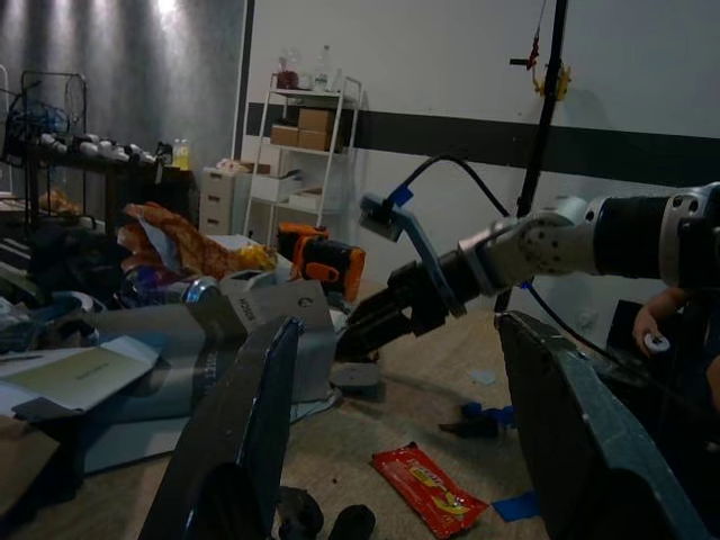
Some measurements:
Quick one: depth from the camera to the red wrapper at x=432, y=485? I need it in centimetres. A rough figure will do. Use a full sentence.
The red wrapper at x=432, y=485 appears at a camera distance of 30 centimeters.
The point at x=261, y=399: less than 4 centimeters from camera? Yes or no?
no
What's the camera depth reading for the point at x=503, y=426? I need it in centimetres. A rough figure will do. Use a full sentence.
In this image, the depth of the point at x=503, y=426 is roughly 39 centimeters.
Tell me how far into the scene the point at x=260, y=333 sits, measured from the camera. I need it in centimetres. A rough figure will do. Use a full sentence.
From the lens, the point at x=260, y=333 is about 9 centimeters away.
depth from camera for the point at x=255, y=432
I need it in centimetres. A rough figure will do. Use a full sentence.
From where the picture was taken, the point at x=255, y=432 is about 7 centimeters away.
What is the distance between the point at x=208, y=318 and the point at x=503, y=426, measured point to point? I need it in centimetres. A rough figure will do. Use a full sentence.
Between the point at x=208, y=318 and the point at x=503, y=426, the distance is 27 centimeters.
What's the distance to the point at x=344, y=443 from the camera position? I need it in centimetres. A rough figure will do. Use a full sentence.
The depth at the point at x=344, y=443 is 34 centimeters.
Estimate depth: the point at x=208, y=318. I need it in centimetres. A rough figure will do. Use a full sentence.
The estimated depth of the point at x=208, y=318 from the camera is 39 centimeters.
